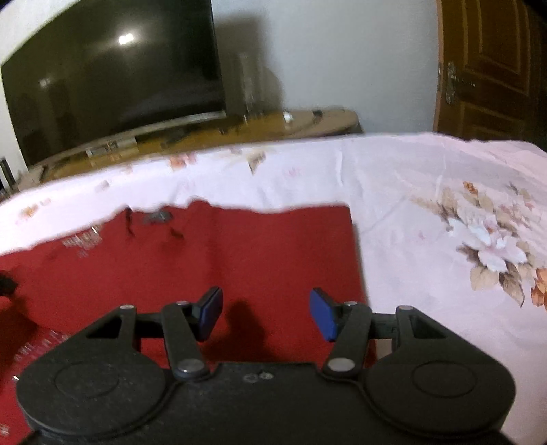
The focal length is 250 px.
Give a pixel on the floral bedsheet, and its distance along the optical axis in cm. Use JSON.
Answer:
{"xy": [427, 205], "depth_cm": 27.6}

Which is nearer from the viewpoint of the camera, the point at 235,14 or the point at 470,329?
the point at 470,329

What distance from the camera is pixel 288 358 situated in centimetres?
14.4

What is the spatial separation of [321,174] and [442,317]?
25.3 centimetres

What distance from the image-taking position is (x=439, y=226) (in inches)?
9.57

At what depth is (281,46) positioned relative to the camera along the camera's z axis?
0.865 metres

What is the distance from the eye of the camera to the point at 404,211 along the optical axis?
271 millimetres

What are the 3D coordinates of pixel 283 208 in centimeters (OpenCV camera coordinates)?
(2.0, -2.7, 30.1)

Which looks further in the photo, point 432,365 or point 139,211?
point 139,211

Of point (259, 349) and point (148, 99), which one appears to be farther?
point (148, 99)

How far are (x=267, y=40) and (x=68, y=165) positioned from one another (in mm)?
1104

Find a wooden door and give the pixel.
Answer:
(492, 64)

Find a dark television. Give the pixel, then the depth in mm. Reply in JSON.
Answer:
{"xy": [113, 75], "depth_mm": 700}

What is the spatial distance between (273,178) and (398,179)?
0.182 meters

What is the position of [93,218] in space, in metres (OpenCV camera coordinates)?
(-0.271, -0.019, 0.333)

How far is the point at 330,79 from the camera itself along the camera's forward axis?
3.110ft

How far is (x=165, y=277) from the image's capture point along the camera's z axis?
210 mm

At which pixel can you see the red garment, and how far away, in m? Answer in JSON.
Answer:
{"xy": [212, 260], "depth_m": 0.220}

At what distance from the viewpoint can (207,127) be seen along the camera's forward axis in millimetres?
918

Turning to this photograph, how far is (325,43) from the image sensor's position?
0.848 m

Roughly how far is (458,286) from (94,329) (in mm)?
258
